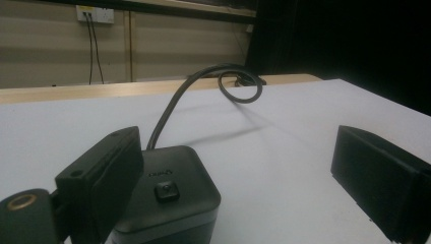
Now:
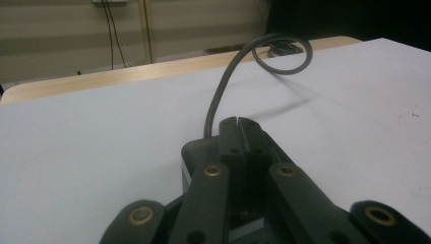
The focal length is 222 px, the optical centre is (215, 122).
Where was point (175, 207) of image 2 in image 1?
on the gripper
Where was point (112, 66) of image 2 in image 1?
[89, 83]
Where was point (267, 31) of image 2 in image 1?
[246, 63]
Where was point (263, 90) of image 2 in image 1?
[219, 116]
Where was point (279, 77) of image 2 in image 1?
[237, 105]
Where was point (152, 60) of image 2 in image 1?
[133, 80]
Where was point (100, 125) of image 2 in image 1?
[46, 137]
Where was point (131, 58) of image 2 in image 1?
[111, 77]
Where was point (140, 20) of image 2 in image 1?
[124, 42]
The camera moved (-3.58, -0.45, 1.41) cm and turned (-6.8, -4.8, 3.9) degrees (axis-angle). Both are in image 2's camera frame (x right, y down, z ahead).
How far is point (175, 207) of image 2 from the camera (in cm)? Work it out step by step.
In image 1: it moves with the camera, so can't triangulate
Depth ≈ 6.6 cm
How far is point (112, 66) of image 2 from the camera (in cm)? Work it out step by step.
In image 1: (89, 83)
Lens distortion: small
With the camera's turn undone = (89, 83) rotated by (6.8, 4.8, -3.9) degrees = (107, 65)
Shift in x = 107 - 112 = -5 px, too small to triangulate
Depth ≈ 130.7 cm
